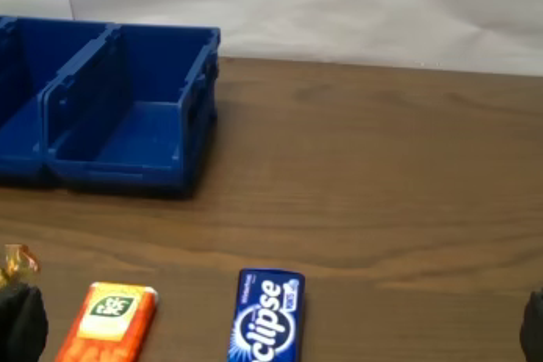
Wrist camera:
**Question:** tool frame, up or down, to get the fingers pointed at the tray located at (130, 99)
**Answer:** Down

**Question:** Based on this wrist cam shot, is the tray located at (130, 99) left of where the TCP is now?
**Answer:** Yes

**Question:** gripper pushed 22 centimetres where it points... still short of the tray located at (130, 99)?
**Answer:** Yes

